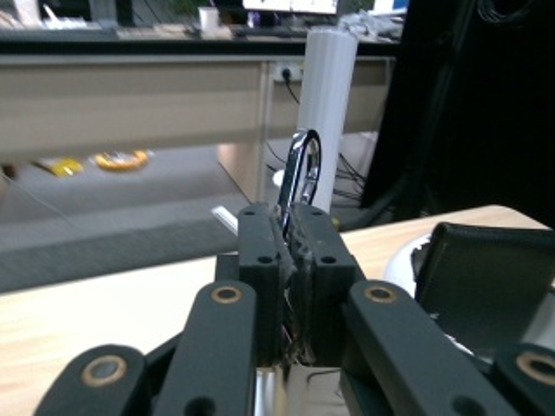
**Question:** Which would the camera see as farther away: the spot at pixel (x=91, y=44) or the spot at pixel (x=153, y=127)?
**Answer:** The spot at pixel (x=153, y=127).

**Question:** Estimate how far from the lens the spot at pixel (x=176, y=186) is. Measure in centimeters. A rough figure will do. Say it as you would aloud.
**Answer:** Two hundred thirty-three centimetres.

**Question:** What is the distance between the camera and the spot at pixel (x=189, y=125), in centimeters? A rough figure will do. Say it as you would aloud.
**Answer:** One hundred eighty-two centimetres.

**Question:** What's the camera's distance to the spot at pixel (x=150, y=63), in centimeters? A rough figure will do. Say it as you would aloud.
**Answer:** One hundred fifty-six centimetres.

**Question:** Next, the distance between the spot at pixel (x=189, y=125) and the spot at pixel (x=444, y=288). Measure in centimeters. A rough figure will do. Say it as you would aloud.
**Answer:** One hundred sixty-nine centimetres.

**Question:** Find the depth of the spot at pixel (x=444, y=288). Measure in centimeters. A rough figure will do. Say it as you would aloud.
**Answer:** Twenty-nine centimetres.

